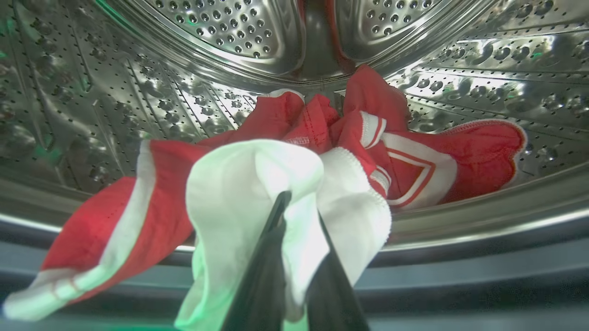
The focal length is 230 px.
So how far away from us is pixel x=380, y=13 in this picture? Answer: approximately 27.9 centimetres
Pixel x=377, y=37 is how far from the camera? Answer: approximately 29.6 centimetres
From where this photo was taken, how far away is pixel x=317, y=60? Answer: approximately 32.3 centimetres
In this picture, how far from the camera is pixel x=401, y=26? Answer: approximately 28.3 centimetres
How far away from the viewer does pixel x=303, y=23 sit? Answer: approximately 28.6 centimetres
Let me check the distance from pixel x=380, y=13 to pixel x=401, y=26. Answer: approximately 3.2 centimetres
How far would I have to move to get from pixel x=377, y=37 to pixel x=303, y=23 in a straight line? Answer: approximately 10.1 centimetres
